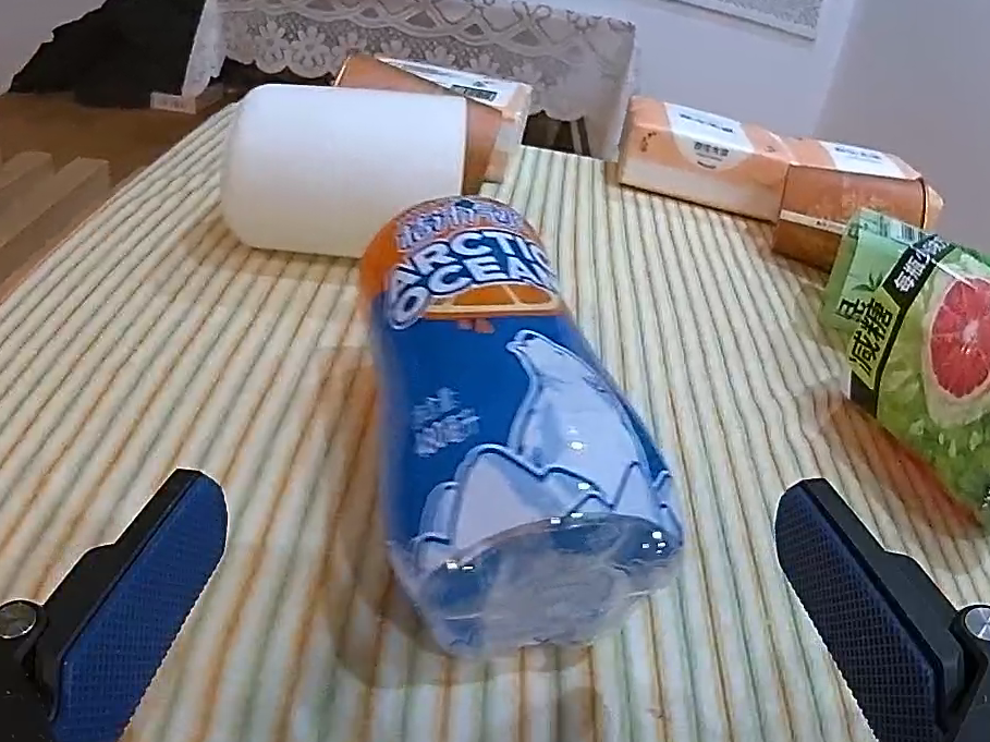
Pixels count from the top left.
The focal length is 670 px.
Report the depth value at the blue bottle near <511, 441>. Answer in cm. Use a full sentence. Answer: The blue bottle near <511, 441> lies at roughly 13.0 centimetres from the camera.
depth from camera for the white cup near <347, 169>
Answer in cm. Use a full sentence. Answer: The distance between the lens and the white cup near <347, 169> is 25.3 centimetres.
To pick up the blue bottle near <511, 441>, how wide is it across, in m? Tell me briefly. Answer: Measured across, the blue bottle near <511, 441> comes to 0.058 metres.
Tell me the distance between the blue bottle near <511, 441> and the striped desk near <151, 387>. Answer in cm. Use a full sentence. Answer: Measured in 3D, the distance from the blue bottle near <511, 441> to the striped desk near <151, 387> is 14.2 centimetres.
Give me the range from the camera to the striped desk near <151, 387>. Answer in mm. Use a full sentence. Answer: Looking through the camera, the striped desk near <151, 387> is about 205 millimetres away.
